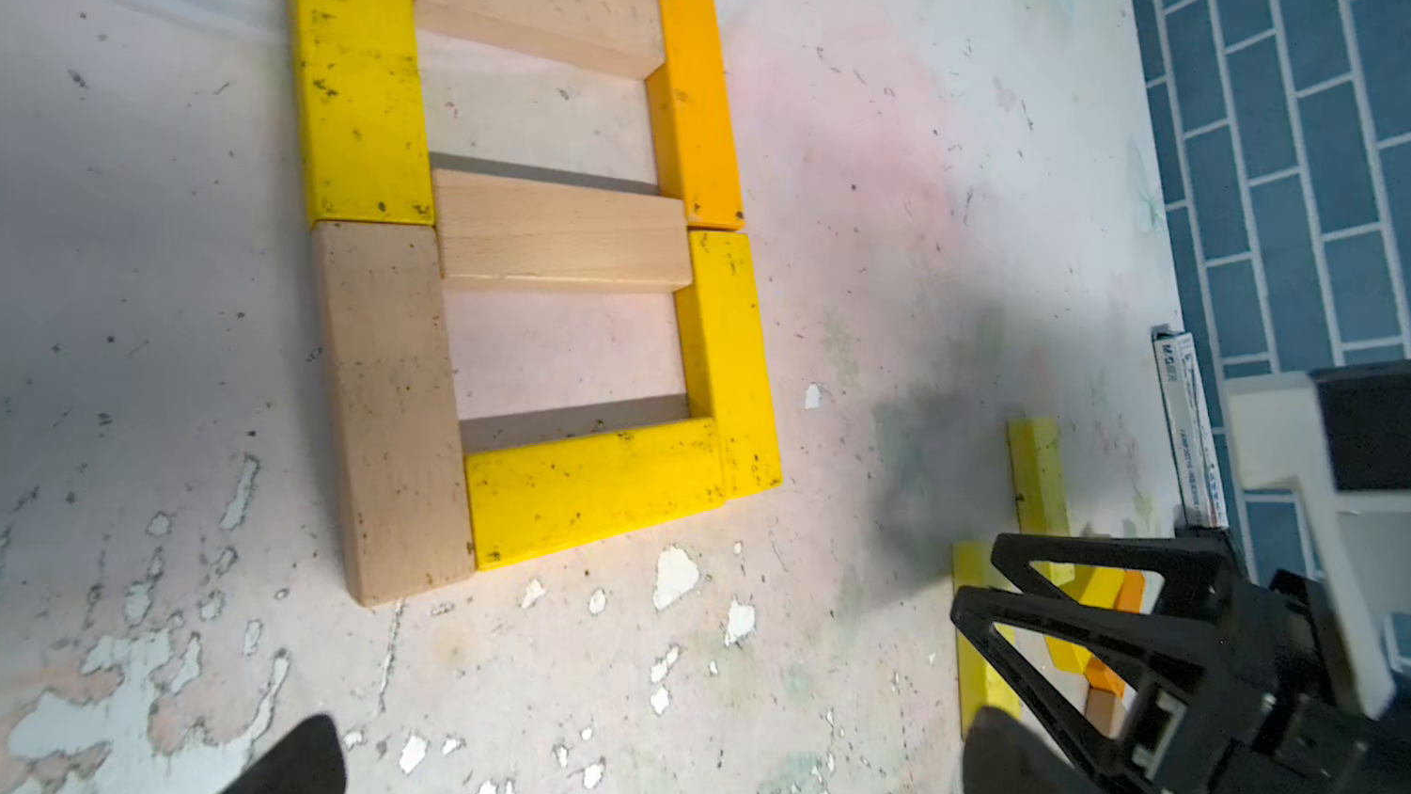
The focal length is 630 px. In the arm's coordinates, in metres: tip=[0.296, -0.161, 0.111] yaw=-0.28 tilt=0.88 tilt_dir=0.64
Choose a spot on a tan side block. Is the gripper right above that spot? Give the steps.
Tan side block: pixel (406, 518)
Going straight down, the gripper lands at: (437, 617)
Offset right in the picture: about -0.014 m
Offset up in the picture: about 0.025 m
Picture right, in the arm's axes = (cos(yaw), sin(yaw)) = (cos(-0.28), sin(-0.28)) = (0.961, -0.276)
Picture up, in the arm's axes = (-sin(yaw), cos(yaw)) = (0.276, 0.961)
Move = offset right * picture right + offset up * picture up = -0.014 * (0.961, -0.276) + 0.025 * (0.276, 0.961) = (-0.007, 0.028) m
New position = tip + move = (0.296, -0.161) + (-0.007, 0.028) = (0.289, -0.133) m
Distance to move = sqrt((-0.007)^2 + 0.028^2) = 0.029 m
Lined up (within 0.02 m)? 0.029 >= 0.02, so no
